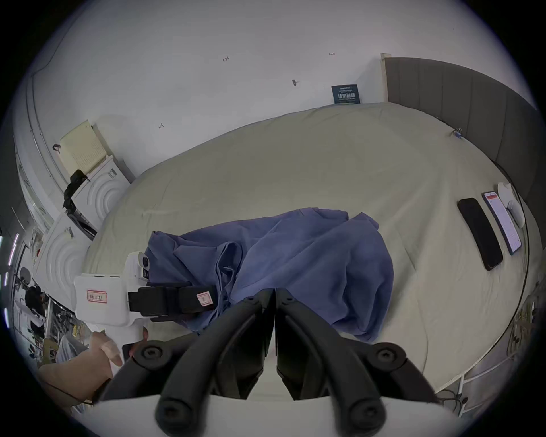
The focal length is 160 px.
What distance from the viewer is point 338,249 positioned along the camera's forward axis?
6.08 inches

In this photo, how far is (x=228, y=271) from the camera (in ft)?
0.717

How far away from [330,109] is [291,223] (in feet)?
2.530

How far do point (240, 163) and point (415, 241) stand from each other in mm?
469

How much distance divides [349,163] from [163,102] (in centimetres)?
123.2

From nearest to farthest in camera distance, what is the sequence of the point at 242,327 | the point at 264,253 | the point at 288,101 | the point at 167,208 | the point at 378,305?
the point at 242,327
the point at 378,305
the point at 264,253
the point at 167,208
the point at 288,101

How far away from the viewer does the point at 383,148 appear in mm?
325

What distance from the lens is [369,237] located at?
5.78 inches

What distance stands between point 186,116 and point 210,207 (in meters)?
0.949

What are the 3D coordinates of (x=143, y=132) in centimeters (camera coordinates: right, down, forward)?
(-103.0, -68.5, 88.8)

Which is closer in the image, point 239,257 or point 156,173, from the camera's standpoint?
point 239,257

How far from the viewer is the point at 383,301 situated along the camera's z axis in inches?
4.44

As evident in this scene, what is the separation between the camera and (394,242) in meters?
0.188

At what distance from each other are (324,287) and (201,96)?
45.99 inches

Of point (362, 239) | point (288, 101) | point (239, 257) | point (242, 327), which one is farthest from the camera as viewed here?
point (288, 101)

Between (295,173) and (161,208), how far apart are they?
16.95 inches

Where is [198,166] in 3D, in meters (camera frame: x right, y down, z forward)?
(-0.307, -0.217, 0.595)

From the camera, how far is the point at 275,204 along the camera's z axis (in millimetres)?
303

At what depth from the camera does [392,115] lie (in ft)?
1.479

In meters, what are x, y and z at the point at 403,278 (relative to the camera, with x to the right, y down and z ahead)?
(0.166, 0.075, 0.153)

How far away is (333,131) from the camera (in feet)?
1.509

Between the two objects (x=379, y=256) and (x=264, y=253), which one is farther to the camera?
(x=264, y=253)

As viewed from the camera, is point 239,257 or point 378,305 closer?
point 378,305
